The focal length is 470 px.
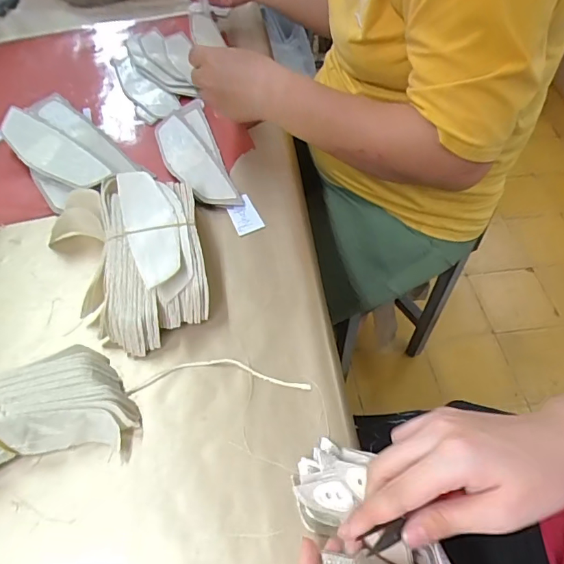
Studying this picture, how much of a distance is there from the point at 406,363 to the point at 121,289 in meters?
0.924

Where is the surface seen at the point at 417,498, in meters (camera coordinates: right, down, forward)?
(0.077, 0.123, 0.269)

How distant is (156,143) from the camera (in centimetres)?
55.8

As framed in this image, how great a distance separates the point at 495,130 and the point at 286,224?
21.8 centimetres

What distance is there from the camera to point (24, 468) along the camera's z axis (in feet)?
1.119

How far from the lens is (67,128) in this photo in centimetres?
53.5

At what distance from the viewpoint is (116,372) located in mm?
388

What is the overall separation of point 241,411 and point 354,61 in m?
0.417

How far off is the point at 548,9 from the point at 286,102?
0.239 metres

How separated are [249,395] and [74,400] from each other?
12.8cm

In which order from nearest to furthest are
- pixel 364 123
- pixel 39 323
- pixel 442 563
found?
pixel 442 563 < pixel 39 323 < pixel 364 123

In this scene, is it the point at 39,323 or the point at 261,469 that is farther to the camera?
the point at 39,323

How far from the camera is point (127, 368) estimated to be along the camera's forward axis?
0.390m

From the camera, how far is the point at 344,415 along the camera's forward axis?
0.373 metres

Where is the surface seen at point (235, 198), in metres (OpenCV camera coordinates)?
(-0.049, -0.088, 0.501)

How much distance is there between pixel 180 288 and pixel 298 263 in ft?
0.401

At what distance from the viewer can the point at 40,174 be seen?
507 millimetres

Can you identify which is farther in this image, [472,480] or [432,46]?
[432,46]

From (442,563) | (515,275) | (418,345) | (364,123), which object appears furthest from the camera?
(515,275)

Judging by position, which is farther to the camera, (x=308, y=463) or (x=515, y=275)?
(x=515, y=275)

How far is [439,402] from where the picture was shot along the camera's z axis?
1.155 meters

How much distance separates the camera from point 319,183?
0.689 meters

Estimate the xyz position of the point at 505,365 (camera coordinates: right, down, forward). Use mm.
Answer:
(567, 213, 1200)
